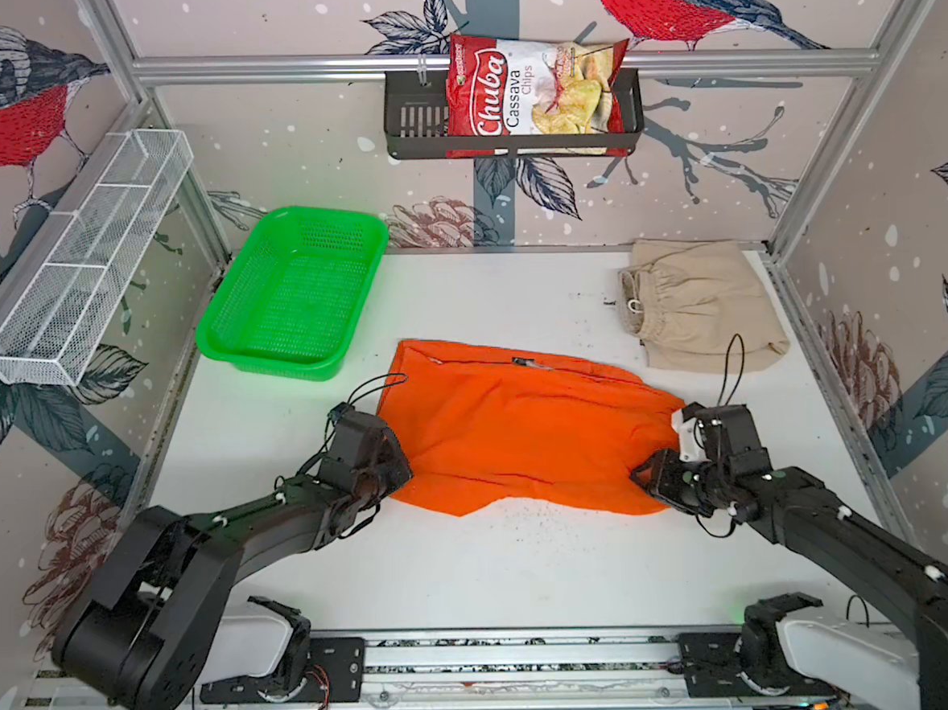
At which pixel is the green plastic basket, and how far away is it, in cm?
(294, 302), 115.0 cm
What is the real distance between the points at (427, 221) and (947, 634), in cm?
100.4
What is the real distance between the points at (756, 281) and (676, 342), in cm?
24.1
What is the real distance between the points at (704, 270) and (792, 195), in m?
0.231
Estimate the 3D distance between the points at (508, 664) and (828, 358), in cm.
81.0
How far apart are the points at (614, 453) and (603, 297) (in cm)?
32.7
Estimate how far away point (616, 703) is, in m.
0.730
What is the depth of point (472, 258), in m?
1.260
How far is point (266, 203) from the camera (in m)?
1.183
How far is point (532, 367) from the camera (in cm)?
102.7
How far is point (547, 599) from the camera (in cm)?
80.9
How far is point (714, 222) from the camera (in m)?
1.231
